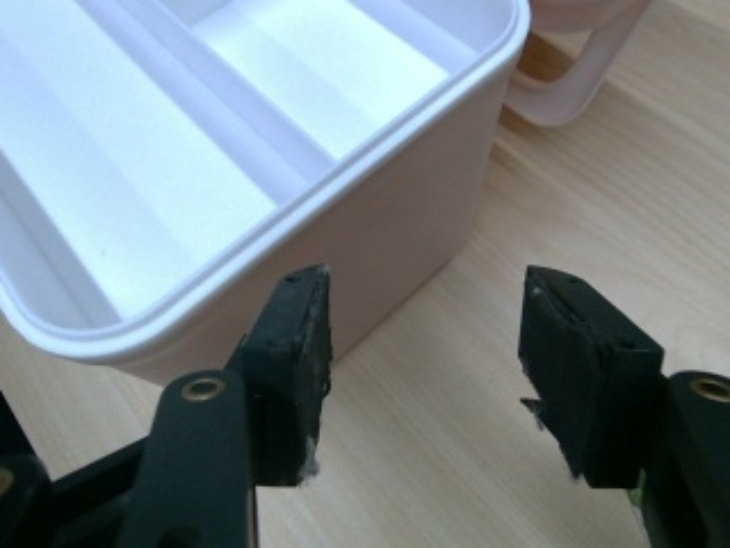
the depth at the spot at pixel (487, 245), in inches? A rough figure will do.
10 in.
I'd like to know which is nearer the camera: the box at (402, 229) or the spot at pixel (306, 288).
The spot at pixel (306, 288).
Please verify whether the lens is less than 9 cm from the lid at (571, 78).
No.
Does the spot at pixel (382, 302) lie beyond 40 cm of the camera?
No.
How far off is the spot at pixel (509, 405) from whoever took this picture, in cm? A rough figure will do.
22 cm.
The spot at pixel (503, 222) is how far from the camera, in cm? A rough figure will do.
26 cm.
